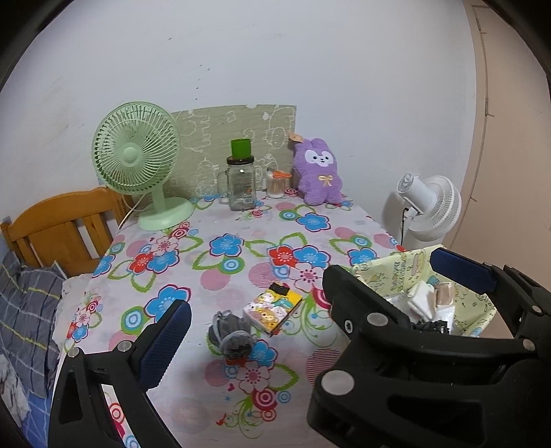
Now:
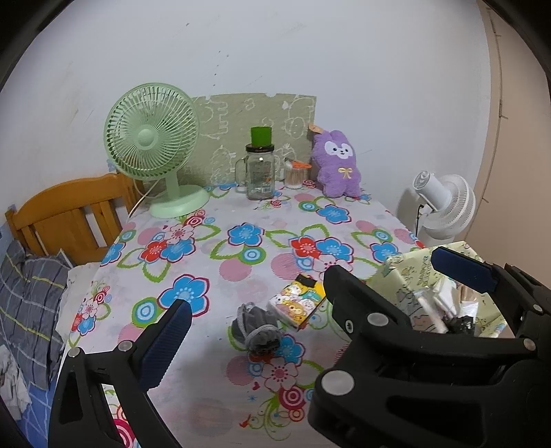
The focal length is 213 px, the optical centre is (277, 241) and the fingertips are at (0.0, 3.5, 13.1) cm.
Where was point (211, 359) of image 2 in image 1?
[191, 362]
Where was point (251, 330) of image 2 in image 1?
[224, 336]
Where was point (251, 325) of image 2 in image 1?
[225, 331]
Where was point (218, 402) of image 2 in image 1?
[197, 402]
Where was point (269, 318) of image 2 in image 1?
[241, 324]
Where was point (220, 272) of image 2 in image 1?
[201, 282]
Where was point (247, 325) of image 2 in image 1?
[222, 331]
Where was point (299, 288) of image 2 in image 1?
[272, 296]
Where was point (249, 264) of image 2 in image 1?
[228, 274]
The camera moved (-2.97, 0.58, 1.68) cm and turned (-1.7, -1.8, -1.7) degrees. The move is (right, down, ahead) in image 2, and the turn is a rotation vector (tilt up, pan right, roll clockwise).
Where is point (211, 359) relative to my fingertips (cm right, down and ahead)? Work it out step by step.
Same point in image 1: (191, 362)
Lens distortion: too large to triangulate
Depth ≈ 21.5 cm
Right of the camera ≈ -7.8 cm
Down from the camera ≈ 14.0 cm
Offset = (right, down, depth) − fingertips = (-7.8, 14.0, 21.5) − (0.0, 3.5, 13.1) = (-7.8, 10.5, 8.4) cm
Between the fingers? no
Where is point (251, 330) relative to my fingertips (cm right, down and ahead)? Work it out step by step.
Same point in image 1: (224, 336)
Lens distortion: too large to triangulate
Depth ≈ 21.9 cm
Right of the camera ≈ -2.9 cm
Down from the camera ≈ 9.9 cm
Offset = (right, down, depth) − fingertips = (-2.9, 9.9, 21.9) − (0.0, 3.5, 13.1) = (-2.9, 6.4, 8.8) cm
Between the fingers? no
